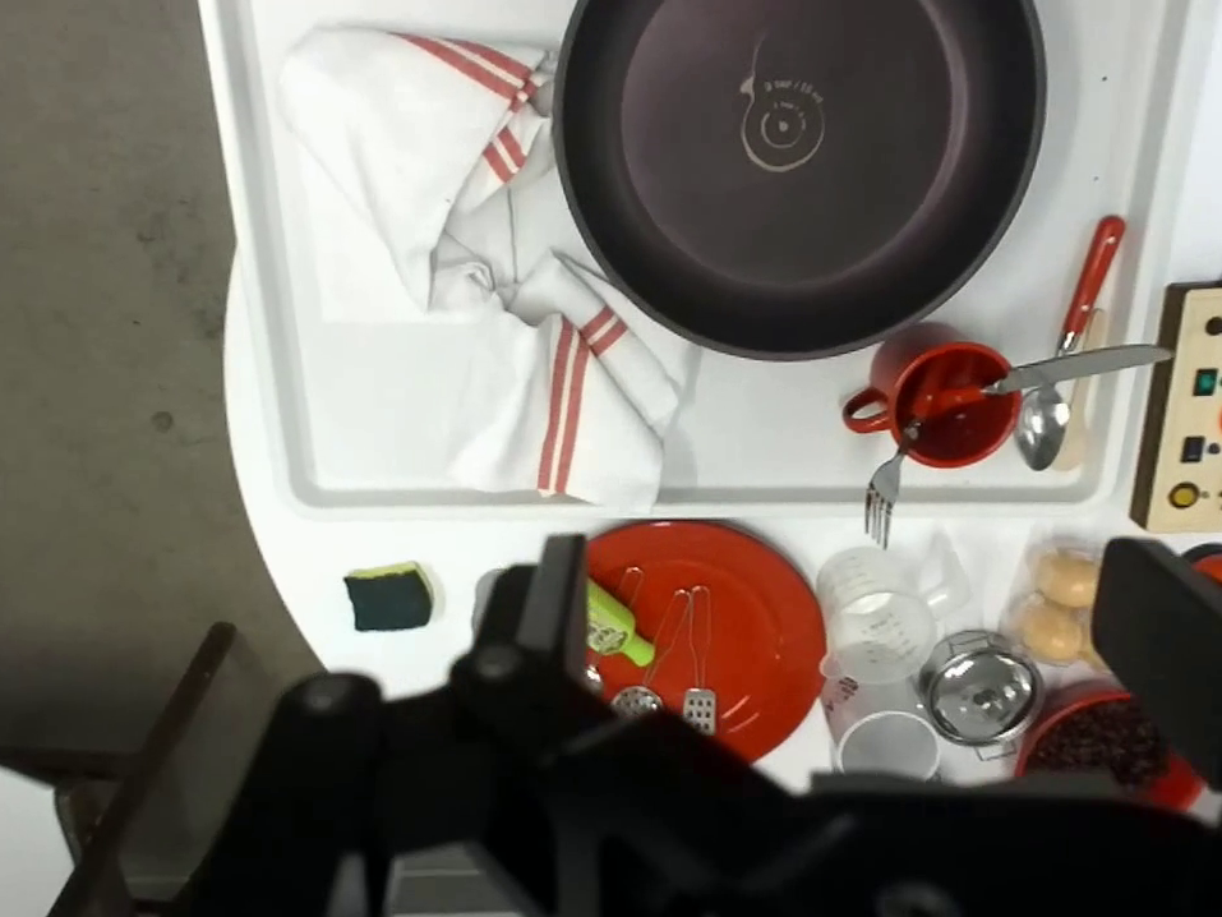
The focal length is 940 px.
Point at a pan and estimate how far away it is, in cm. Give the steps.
Position in the image: (793, 190)
Edges: (561, 180), (1028, 180)
Apparent span = 1028 - 561 = 467 px
Actual span: about 29.6 cm
Distance from the camera = focal length * actual span / apparent span = 940 * 29.6 / 467 = 59.6 cm
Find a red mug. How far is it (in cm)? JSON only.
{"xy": [953, 408], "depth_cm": 65.4}
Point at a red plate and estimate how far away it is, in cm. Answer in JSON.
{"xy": [765, 600], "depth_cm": 76.4}
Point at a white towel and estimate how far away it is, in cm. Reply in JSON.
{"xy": [378, 166], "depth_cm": 60.5}
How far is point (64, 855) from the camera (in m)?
1.342
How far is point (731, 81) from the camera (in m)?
0.622
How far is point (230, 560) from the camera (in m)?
1.621
